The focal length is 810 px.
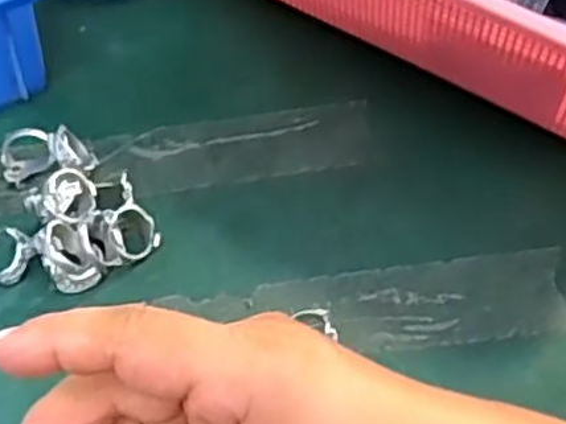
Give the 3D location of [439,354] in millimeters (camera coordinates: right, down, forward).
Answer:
(67, 61, 343)

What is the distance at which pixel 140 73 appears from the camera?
1.467 feet

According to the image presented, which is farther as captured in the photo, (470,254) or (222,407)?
(470,254)

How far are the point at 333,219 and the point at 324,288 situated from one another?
41 mm

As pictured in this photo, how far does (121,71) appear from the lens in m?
0.445

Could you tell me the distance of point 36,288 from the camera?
352 millimetres

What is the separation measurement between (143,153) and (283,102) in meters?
0.084

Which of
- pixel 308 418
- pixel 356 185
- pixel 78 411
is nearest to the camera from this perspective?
pixel 308 418

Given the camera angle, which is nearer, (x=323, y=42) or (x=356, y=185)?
(x=356, y=185)

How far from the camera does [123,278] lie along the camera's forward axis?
0.358 metres

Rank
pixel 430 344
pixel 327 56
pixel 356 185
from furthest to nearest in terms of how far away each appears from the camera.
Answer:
1. pixel 327 56
2. pixel 356 185
3. pixel 430 344

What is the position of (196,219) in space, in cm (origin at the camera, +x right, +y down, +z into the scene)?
(-4.1, 0.4, 37.8)

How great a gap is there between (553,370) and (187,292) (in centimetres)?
16.1

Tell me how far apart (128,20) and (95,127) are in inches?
3.38

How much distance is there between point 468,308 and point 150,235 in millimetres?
148

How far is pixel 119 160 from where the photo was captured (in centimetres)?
39.9

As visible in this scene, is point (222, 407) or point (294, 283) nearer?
point (222, 407)

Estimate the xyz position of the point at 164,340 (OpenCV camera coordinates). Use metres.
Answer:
(-0.030, 0.032, 0.201)

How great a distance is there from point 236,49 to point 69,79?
9.6cm

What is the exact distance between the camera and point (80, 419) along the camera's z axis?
222 mm

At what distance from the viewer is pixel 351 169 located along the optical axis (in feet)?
1.344

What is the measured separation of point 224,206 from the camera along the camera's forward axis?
385 millimetres

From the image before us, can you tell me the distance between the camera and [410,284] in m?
0.368
